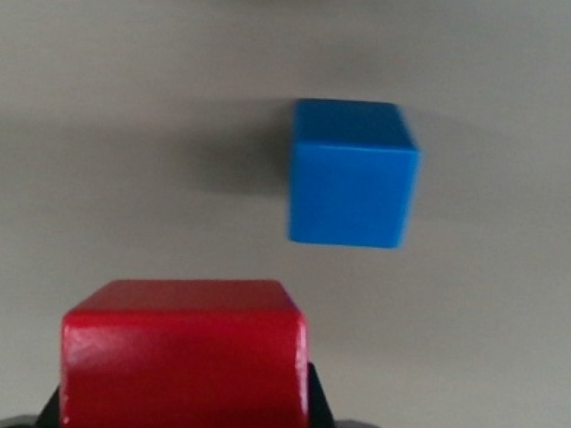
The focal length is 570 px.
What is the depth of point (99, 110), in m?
0.28
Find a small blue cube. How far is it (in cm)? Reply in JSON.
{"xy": [354, 151], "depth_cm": 22.7}
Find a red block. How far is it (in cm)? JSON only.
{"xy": [184, 386], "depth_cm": 12.0}
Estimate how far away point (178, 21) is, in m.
0.26
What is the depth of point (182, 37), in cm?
25.9
